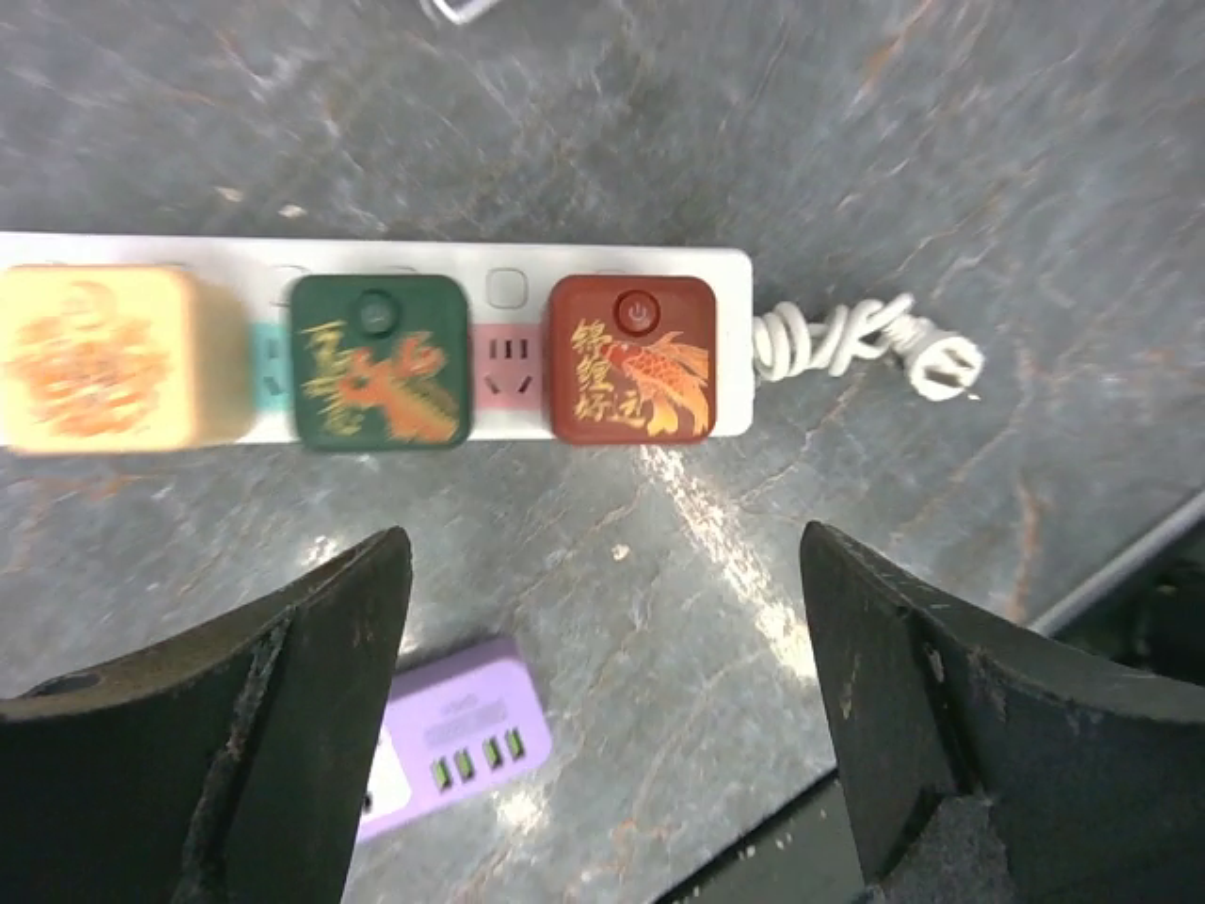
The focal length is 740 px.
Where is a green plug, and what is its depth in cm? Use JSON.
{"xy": [381, 358], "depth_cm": 23.2}
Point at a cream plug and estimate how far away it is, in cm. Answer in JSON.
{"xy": [95, 358], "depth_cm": 21.9}
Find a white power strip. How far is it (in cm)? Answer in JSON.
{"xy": [603, 260], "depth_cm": 30.0}
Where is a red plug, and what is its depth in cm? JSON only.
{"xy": [633, 358], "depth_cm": 24.4}
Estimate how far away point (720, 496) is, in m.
0.344
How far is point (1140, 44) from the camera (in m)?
0.367
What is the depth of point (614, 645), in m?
0.340
